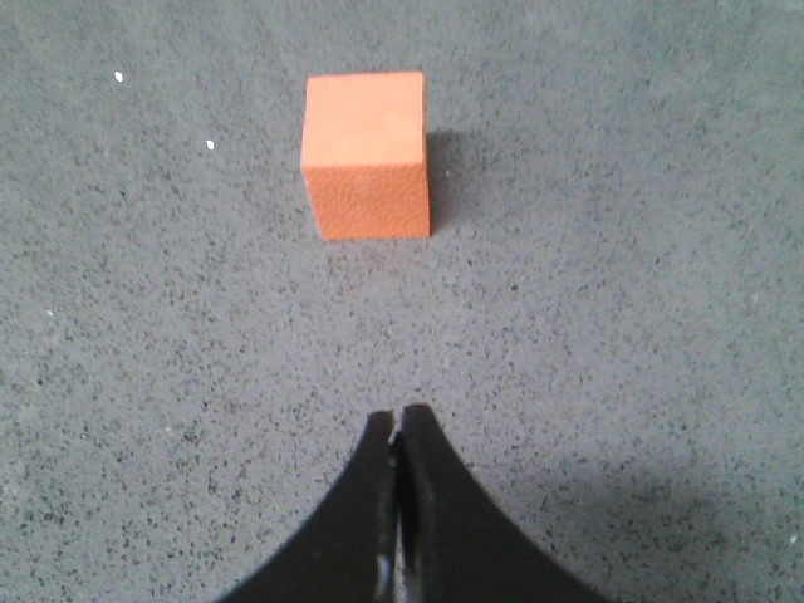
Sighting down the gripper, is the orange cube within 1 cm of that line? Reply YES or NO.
NO.
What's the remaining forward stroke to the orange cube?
19.4 cm.
